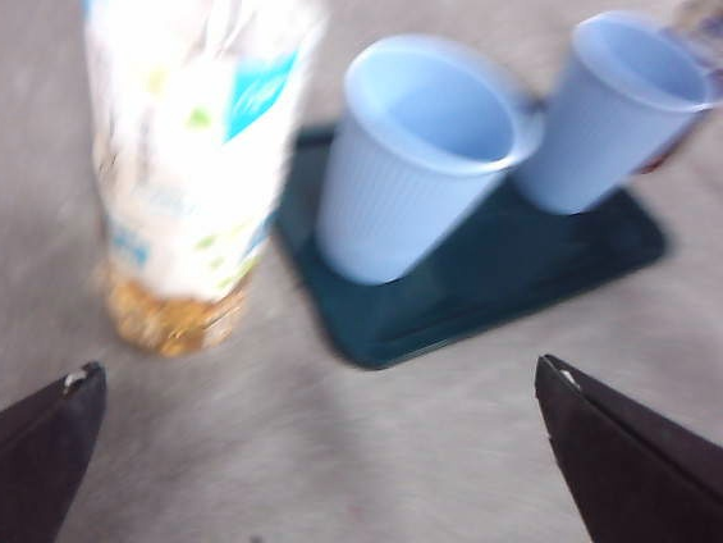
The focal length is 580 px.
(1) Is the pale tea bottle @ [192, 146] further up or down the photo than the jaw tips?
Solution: up
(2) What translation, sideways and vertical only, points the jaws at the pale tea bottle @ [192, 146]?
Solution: left: 3.7 centimetres; up: 3.8 centimetres
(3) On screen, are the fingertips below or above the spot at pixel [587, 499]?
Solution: above
